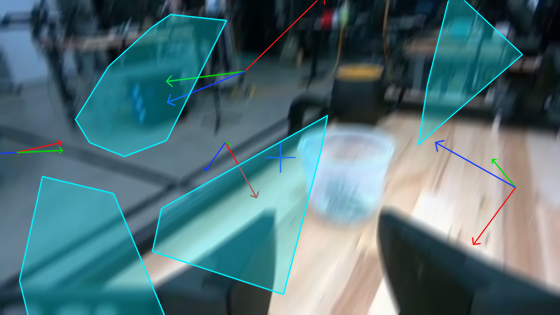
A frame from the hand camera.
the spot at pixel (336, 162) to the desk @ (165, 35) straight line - 12.3ft
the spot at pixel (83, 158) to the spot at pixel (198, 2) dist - 8.1ft
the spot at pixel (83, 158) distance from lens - 9.6ft
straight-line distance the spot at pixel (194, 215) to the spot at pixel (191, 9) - 14.6ft
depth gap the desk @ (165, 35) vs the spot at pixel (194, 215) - 10.5ft
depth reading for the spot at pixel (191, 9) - 14.0ft
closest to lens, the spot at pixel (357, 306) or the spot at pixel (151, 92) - the spot at pixel (357, 306)
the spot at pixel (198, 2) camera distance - 14.1ft
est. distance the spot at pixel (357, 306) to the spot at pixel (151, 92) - 11.5ft
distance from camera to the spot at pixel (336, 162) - 1.0ft
